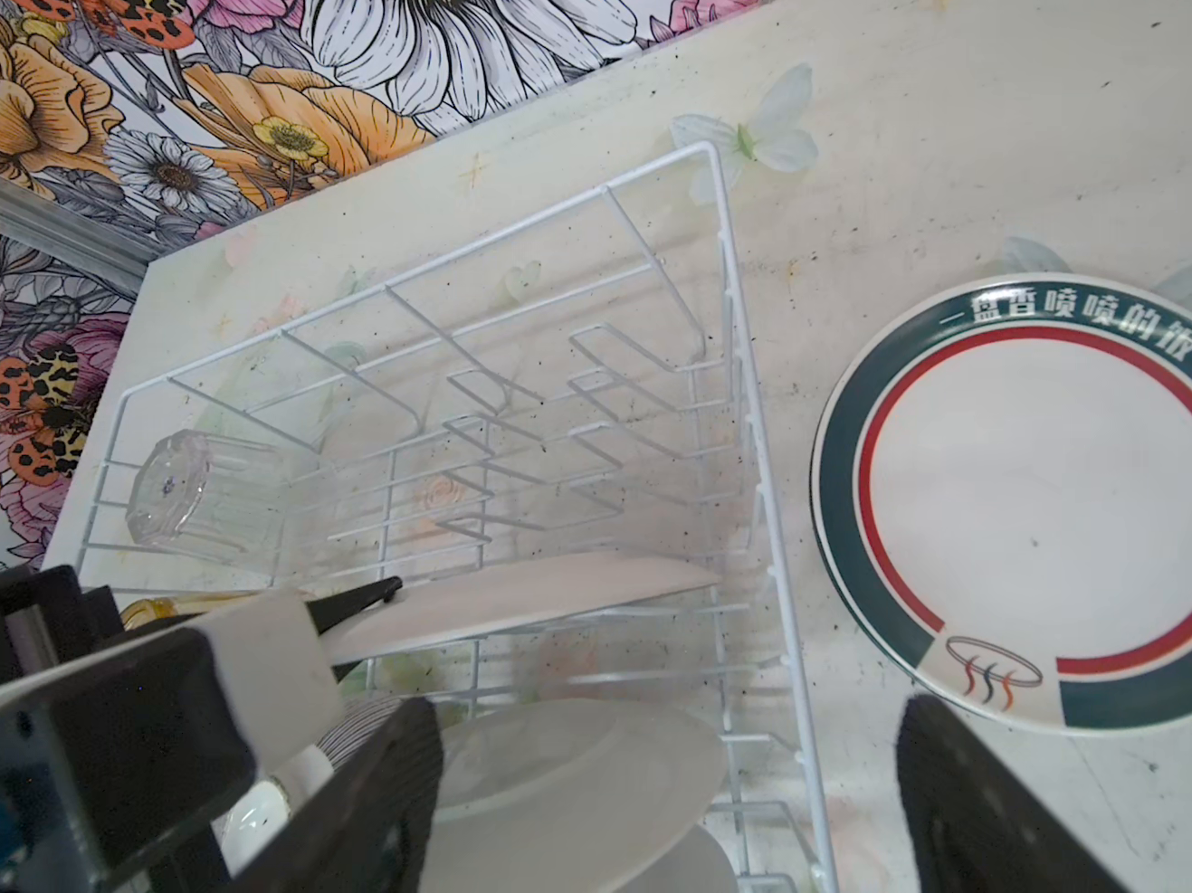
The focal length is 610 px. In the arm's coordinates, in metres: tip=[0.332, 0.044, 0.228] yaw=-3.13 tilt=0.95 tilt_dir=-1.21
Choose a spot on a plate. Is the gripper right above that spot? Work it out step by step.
Plate: pixel (1068, 514)
Spot straight below the gripper: (867, 681)
Error right in the image ≈ 0.091 m
Error up in the image ≈ 0.061 m
Image right, in the arm's axes = (cos(yaw), sin(yaw)) = (cos(-3.13), sin(-3.13)) = (-1.000, -0.012)
Image up, in the arm's axes = (-sin(yaw), cos(yaw)) = (0.012, -1.000)
Move = error right · image right + error up · image up = 0.091 · (-1.000, -0.012) + 0.061 · (0.012, -1.000) = (-0.090, -0.062) m
New position = tip + move = (0.332, 0.044) + (-0.090, -0.062) = (0.242, -0.018) m
Length of the move = √((-0.090)² + (-0.062)²) = 0.109 m
Lined up (within 0.02 m)? 0.109 ≥ 0.02, so no
